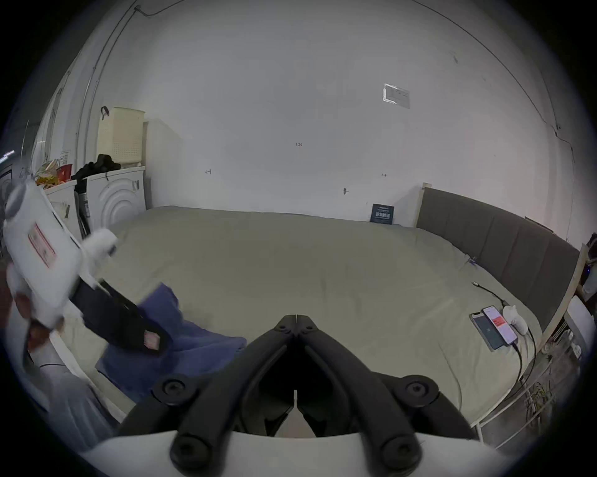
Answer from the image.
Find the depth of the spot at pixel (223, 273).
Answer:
447 millimetres
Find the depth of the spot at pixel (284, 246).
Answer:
647 millimetres
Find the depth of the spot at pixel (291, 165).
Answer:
1096 millimetres
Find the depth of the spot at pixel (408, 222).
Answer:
1196 millimetres
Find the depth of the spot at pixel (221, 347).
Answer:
207 millimetres
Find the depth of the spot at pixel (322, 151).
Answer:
1053 millimetres
